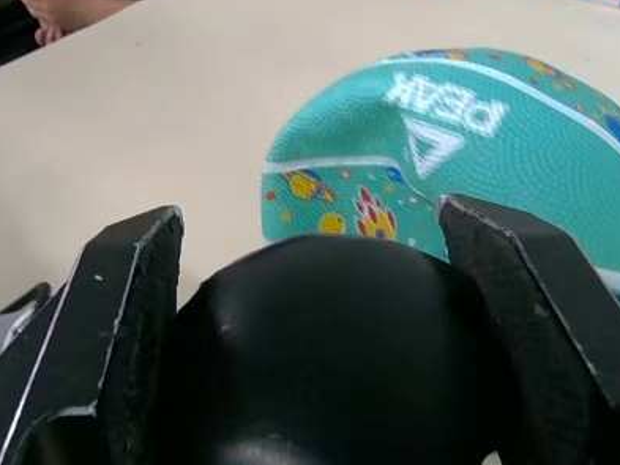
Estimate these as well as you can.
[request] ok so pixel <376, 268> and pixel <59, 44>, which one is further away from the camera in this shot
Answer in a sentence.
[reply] It would be pixel <59, 44>.
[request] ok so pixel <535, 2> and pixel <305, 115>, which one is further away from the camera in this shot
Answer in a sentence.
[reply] It would be pixel <535, 2>.
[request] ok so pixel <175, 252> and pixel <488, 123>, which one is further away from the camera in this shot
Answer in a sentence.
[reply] It would be pixel <488, 123>.
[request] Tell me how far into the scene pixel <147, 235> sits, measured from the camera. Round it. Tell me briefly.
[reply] Roughly 8 cm.
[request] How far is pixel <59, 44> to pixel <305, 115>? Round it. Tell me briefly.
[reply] Straight line: 56 cm.
